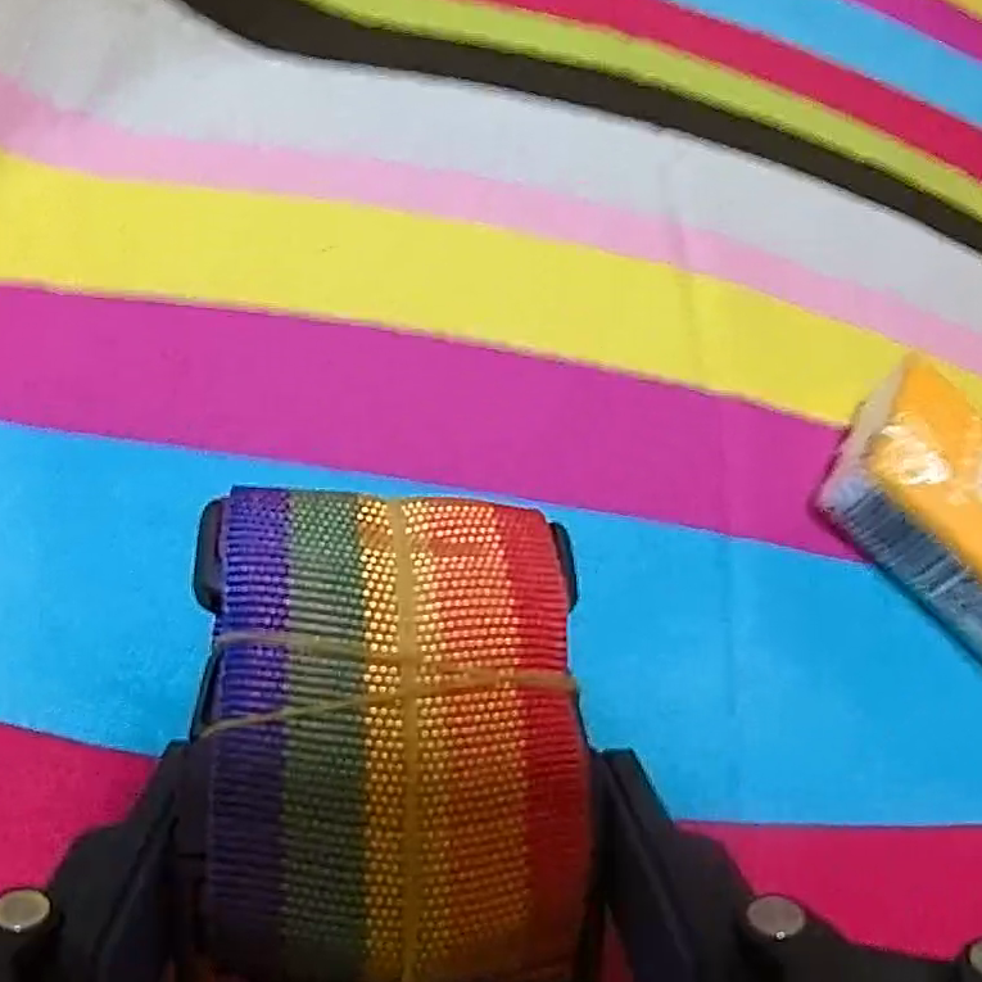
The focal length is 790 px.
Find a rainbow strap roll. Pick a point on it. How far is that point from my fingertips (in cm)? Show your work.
Where the fingertips would meet: at (401, 764), depth ≈ 13.1 cm
Rainbow strap roll: at (393, 731), depth ≈ 9.7 cm
Ahead = object depth - fingertip depth = 9.7 - 13.1 = -3.4 cm
Right of the fingertips ≈ -0.1 cm
Down from the fingertips ≈ -1.3 cm
Distance = sqrt(ahead^2 + right^2 + down^2) = sqrt((-3.4)^2 + (-0.1)^2 + (-1.3)^2) = 3.6 cm
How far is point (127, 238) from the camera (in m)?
0.184
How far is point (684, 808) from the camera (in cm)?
13.8
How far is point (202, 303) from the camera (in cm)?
17.8
